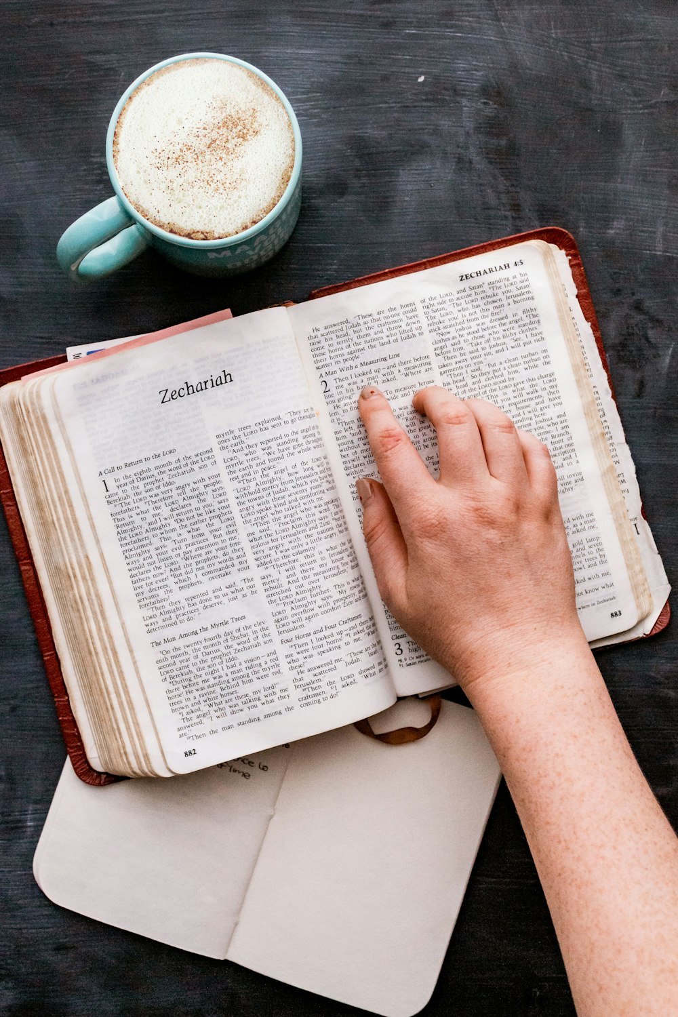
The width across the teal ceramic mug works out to 12cm.
